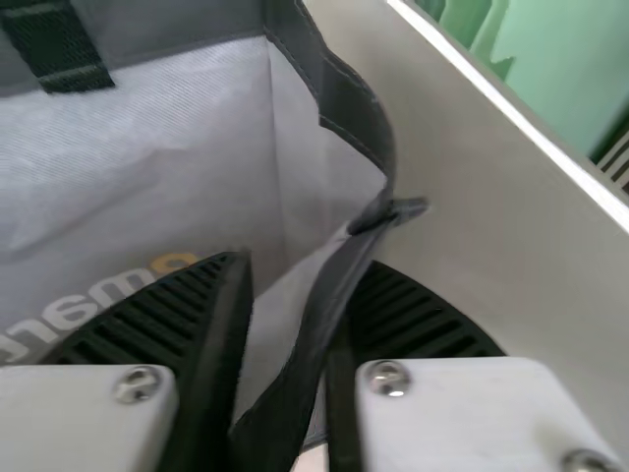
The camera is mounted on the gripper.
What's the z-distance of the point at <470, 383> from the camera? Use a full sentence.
The camera's distance to the point at <470, 383> comes out to 2.5 inches.
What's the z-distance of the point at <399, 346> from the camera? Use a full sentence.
The camera's distance to the point at <399, 346> comes out to 3.1 inches.
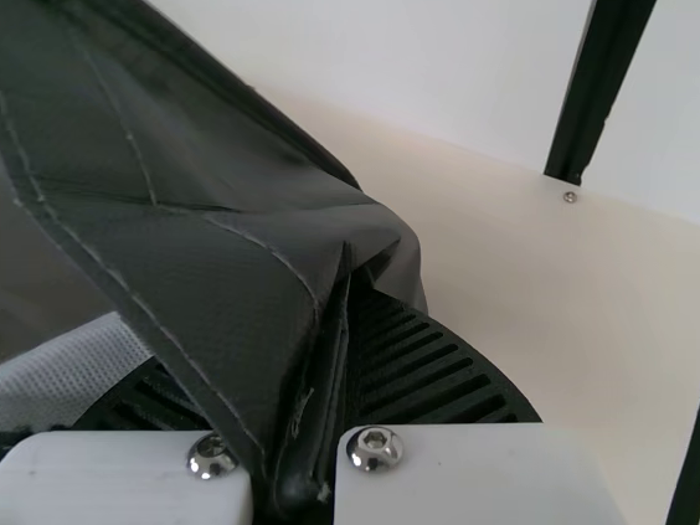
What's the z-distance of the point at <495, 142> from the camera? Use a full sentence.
The camera's distance to the point at <495, 142> comes out to 20.9 inches.
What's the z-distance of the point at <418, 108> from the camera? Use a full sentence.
The camera's distance to the point at <418, 108> comes out to 21.8 inches.
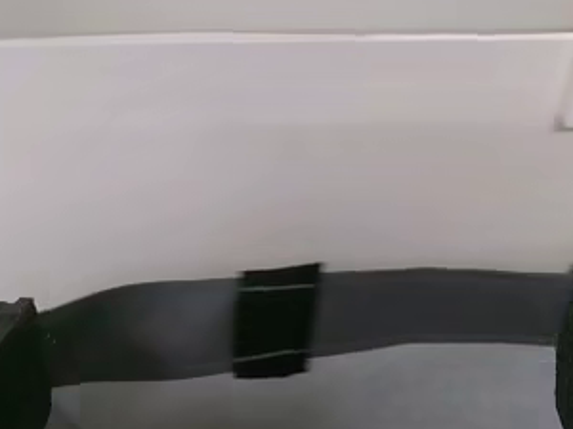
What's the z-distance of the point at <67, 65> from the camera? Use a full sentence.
The camera's distance to the point at <67, 65> comes out to 13.6 inches.
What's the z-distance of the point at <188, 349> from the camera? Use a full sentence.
The camera's distance to the point at <188, 349> comes out to 9.1 inches.
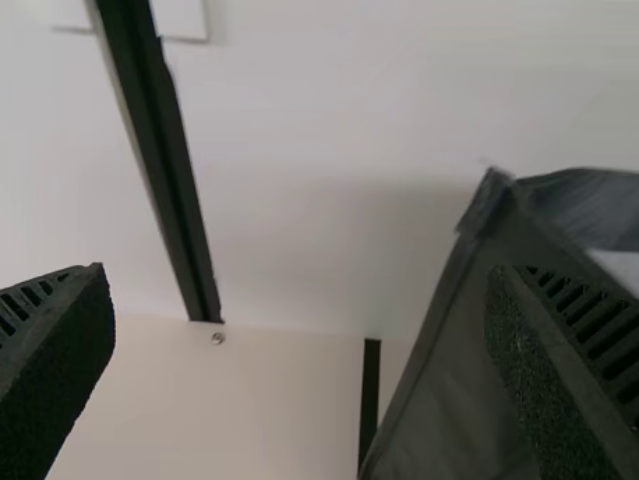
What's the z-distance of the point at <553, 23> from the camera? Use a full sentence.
The camera's distance to the point at <553, 23> comes out to 12.1 inches.
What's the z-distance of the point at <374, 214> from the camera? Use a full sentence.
The camera's distance to the point at <374, 214> comes out to 17.6 inches.
